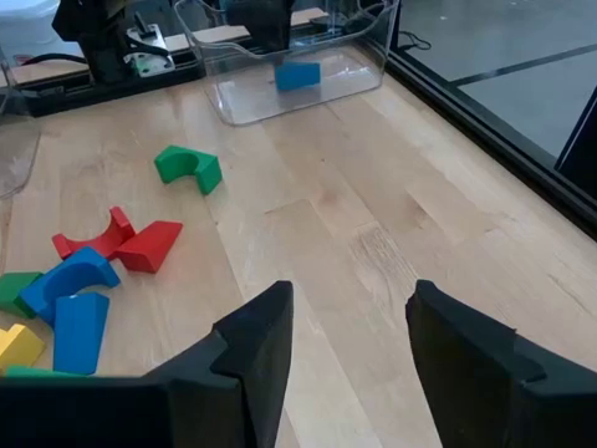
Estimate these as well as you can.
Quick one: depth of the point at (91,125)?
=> 0.532m
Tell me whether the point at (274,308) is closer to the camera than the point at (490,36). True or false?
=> true
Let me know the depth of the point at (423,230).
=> 0.363m
